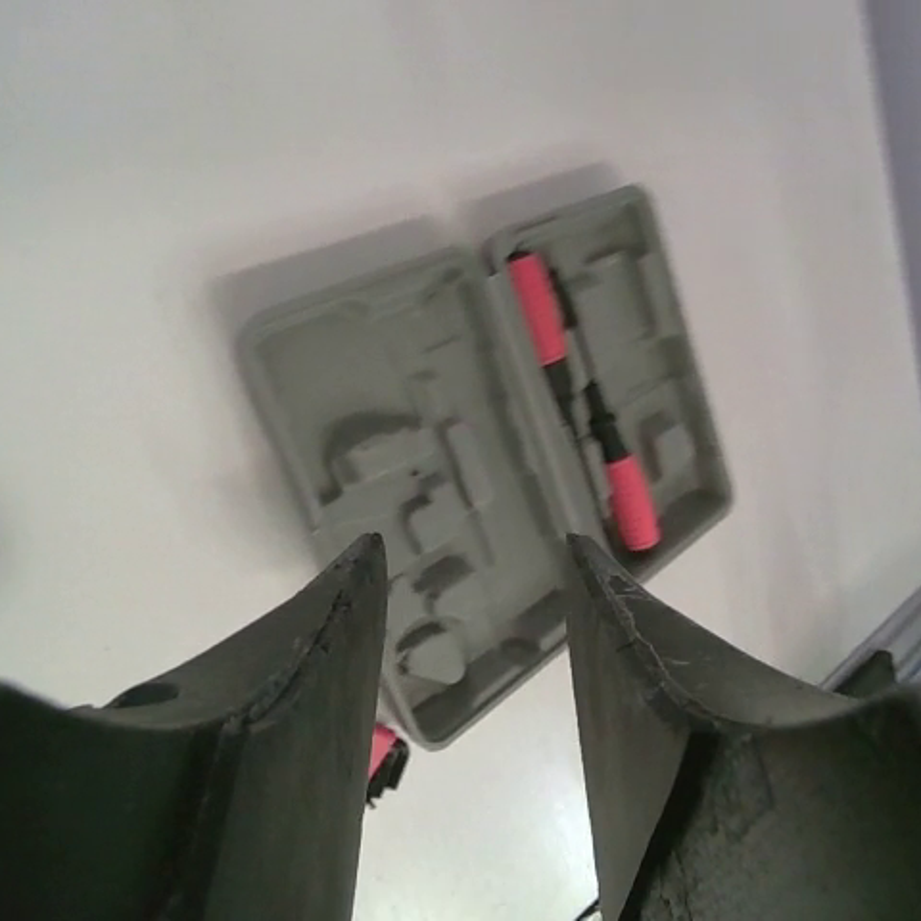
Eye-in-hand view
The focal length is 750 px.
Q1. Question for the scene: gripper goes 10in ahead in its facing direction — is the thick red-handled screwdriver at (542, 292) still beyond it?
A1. no

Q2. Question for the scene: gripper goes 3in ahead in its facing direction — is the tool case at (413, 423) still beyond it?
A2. yes

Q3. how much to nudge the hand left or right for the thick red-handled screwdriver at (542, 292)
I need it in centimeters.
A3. 3.1cm right

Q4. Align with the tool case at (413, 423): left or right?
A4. left

